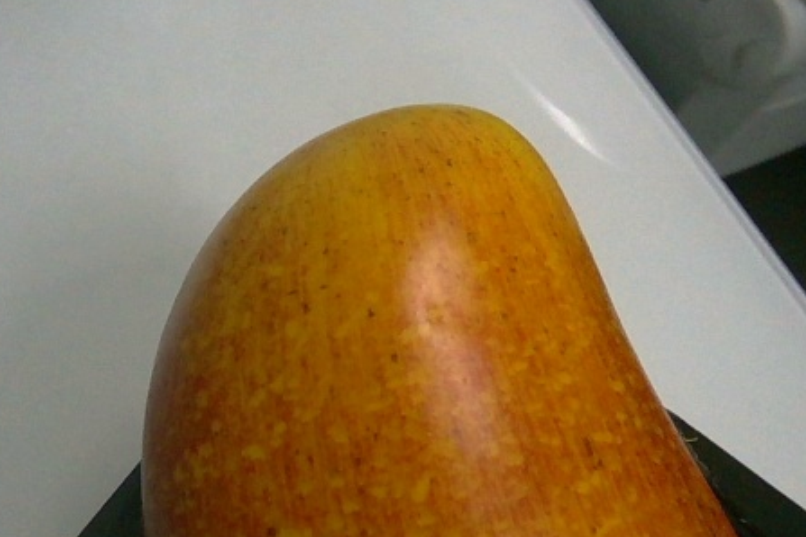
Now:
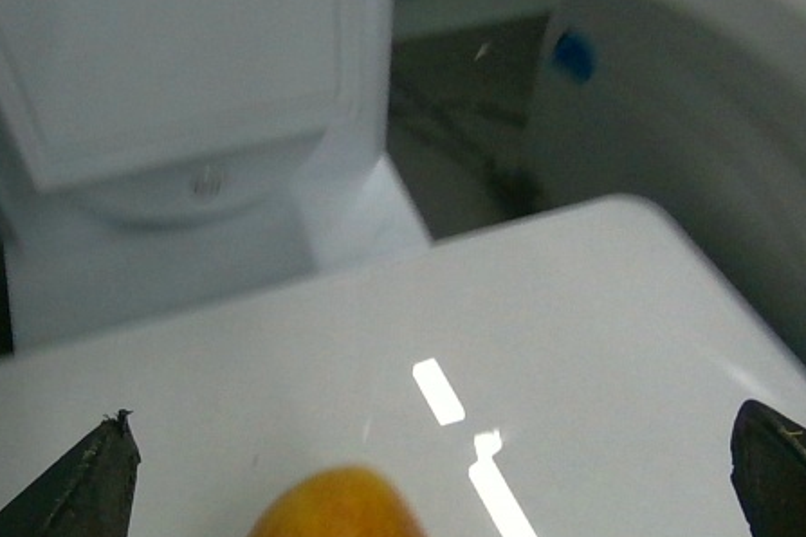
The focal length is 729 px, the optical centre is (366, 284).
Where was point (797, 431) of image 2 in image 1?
on the gripper
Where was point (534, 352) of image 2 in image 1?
[355, 57]
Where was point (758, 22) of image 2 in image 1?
out of view
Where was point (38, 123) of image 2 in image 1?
out of view
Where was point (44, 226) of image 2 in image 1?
out of view
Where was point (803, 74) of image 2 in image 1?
out of view
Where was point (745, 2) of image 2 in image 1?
out of view
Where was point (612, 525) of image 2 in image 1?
hidden
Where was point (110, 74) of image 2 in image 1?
out of view
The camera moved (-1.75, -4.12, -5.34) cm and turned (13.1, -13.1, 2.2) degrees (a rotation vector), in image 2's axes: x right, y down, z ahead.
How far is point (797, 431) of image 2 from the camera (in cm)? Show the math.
Match in image 1: it moves with the camera, so can't triangulate
Depth by eye ≈ 9.0 cm
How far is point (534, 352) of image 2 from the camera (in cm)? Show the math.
Match in image 1: (355, 57)
Lens distortion: small
With the camera's turn undone = (355, 57) rotated by (-13.1, 13.1, -2.2) degrees = (516, 226)
Shift in y = 226 − 352 = -126 px
Pixels from centre = 226 − 284 = -58 px
Depth = (focal length × move down − pixels from centre × move ahead) / shift = (729 × (-4.12) − (-58) × (-5.34)) / (-126) = (-3003.48 − 309.72) / (-126) = -3313.2 / (-126) = 26.3 cm
